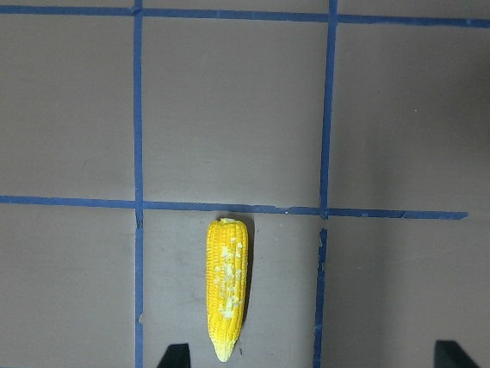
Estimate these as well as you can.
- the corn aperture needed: 0.046m.
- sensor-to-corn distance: 0.476m.
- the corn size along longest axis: 0.183m.
